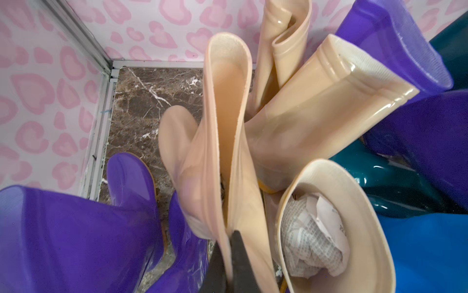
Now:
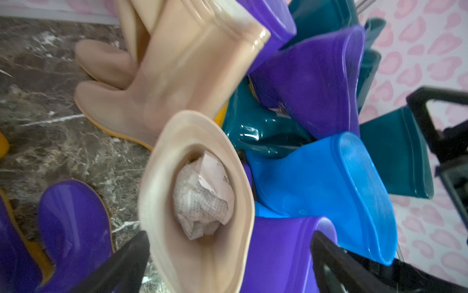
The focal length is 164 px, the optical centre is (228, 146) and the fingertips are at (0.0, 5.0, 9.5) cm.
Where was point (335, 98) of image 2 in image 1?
out of view
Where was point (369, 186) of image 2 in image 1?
out of view
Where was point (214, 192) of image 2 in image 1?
[331, 239]
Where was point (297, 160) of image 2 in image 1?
[426, 227]
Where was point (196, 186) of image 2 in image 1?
[308, 226]
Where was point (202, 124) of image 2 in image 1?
[333, 173]
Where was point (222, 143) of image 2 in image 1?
[353, 195]
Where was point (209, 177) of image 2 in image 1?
[325, 222]
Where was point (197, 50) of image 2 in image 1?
[323, 101]
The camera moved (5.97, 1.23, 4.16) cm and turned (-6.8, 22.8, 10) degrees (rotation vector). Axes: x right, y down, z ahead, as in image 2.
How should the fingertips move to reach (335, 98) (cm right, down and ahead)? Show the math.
In image 1: out of view, so can't triangulate
Estimated depth ≈ 22.1 cm
Right of the camera ≈ 14.5 cm
Down from the camera ≈ -6.1 cm
From the fingertips = (right, down, depth) - fingertips = (14.5, -6.1, 22.1) - (0.0, 5.0, 9.5) = (14.5, -11.1, 12.6) cm
Would the fingertips close on that exact spot? no
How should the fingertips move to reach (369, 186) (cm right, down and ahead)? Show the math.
In image 1: out of view, so can't triangulate
Estimated depth ≈ 22.9 cm
Right of the camera ≈ 19.7 cm
Down from the camera ≈ 5.3 cm
From the fingertips = (right, down, depth) - fingertips = (19.7, 5.3, 22.9) - (0.0, 5.0, 9.5) = (19.7, 0.3, 13.4) cm
Would the fingertips close on that exact spot? no
